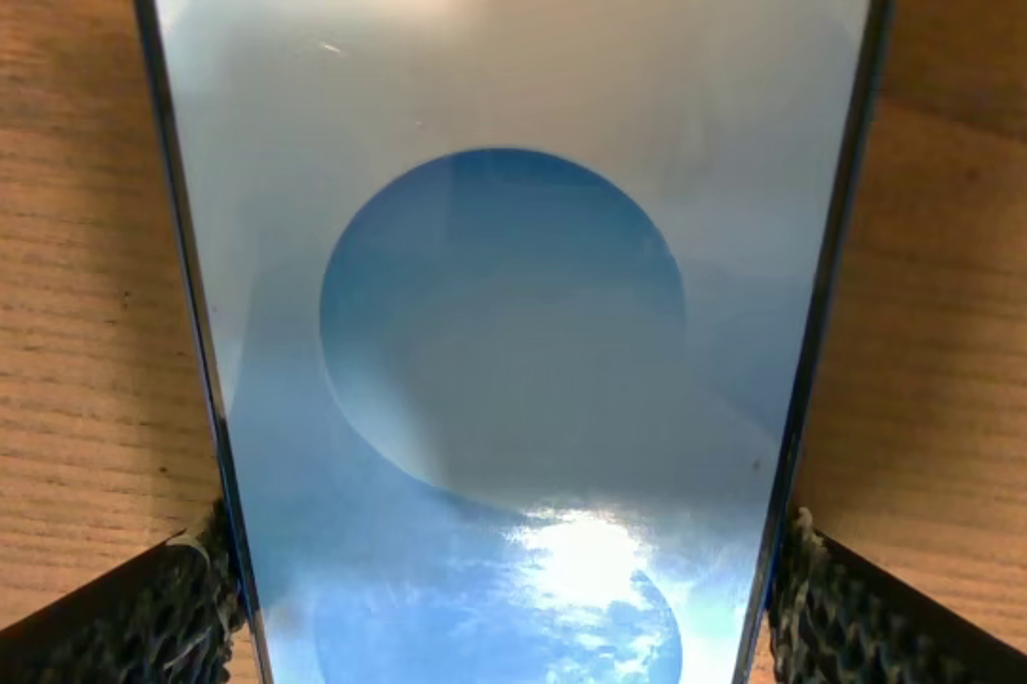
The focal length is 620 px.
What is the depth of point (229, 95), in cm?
6.6
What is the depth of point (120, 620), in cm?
6.9
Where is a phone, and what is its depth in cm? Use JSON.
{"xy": [510, 189], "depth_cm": 6.9}
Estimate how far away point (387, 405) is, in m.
0.079
